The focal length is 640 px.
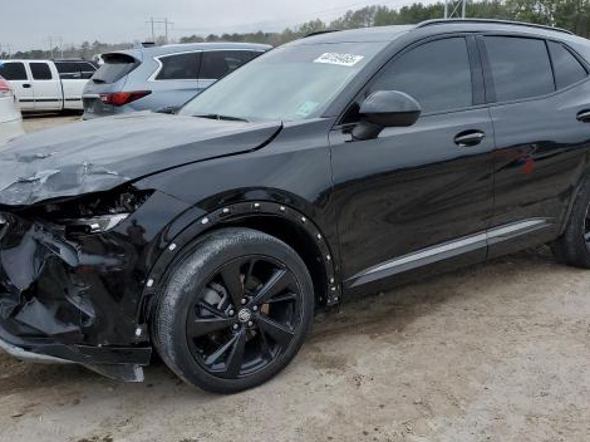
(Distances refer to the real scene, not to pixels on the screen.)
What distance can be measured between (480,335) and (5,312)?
250 cm

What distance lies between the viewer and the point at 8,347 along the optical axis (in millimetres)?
2776

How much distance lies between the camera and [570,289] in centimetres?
438

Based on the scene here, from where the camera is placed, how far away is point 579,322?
386 cm

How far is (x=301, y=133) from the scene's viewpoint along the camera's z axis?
316cm

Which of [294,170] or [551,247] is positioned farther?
[551,247]

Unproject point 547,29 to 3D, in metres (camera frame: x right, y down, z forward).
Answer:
(1.82, -1.38, 4.58)

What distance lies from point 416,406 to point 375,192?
108cm

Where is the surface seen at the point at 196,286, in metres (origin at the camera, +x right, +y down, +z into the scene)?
(-0.42, 0.28, 2.76)

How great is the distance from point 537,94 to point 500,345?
5.61 ft

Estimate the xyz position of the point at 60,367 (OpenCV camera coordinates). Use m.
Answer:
(-1.24, 0.77, 3.43)

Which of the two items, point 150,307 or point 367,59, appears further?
point 367,59

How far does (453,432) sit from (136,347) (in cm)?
141

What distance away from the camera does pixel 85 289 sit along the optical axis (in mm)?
2636

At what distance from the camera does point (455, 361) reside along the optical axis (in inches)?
133

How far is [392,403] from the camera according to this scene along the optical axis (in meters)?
2.98

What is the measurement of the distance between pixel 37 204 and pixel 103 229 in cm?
29

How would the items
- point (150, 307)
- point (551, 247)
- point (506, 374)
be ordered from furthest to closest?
point (551, 247) > point (506, 374) > point (150, 307)

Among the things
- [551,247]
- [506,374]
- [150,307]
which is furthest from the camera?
[551,247]

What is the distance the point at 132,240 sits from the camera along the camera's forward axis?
263 centimetres

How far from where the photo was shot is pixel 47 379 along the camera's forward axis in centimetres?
328

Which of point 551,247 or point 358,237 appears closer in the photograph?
point 358,237

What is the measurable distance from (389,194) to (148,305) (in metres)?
1.39
